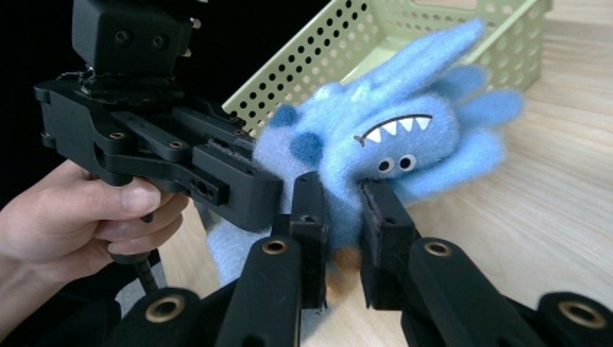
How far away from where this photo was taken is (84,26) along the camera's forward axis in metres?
0.148

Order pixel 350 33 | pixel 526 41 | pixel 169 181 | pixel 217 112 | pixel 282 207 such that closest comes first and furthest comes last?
pixel 282 207 < pixel 169 181 < pixel 217 112 < pixel 526 41 < pixel 350 33

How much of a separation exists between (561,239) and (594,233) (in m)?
0.016

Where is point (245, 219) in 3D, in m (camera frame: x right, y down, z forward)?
(-0.020, 0.015, 0.104)

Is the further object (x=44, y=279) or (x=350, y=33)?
(x=350, y=33)

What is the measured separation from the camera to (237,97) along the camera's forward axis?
341 mm

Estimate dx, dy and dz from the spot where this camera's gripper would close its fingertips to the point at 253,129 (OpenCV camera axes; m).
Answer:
(-0.071, -0.059, 0.260)

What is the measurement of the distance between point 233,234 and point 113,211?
0.267 ft

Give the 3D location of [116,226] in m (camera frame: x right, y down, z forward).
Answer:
(-0.108, 0.030, 0.178)

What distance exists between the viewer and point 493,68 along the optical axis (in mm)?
217

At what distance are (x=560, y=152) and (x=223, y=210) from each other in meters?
0.233

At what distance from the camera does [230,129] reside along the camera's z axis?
0.165 meters

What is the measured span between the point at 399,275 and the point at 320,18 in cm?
33.6

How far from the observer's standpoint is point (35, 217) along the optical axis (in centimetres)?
15.6

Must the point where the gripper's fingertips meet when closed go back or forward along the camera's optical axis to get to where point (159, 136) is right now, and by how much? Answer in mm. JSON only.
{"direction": "forward", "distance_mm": 20}

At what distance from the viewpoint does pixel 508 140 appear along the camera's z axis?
0.242 metres

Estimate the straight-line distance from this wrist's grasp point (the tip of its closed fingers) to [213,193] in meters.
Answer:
0.042

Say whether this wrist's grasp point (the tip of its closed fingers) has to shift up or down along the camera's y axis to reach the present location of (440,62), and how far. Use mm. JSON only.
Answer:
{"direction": "up", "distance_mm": 37}

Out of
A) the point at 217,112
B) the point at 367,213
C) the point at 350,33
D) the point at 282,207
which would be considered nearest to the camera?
the point at 367,213

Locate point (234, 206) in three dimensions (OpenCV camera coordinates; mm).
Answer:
(-24, 11, 107)

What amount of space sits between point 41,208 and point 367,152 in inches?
6.47

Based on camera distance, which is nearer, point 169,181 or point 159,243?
point 169,181

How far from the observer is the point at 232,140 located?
6.28 inches

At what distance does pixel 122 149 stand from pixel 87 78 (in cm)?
6.1

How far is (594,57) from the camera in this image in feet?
0.794

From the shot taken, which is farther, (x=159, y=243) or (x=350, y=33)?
(x=350, y=33)

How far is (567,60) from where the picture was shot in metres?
0.252
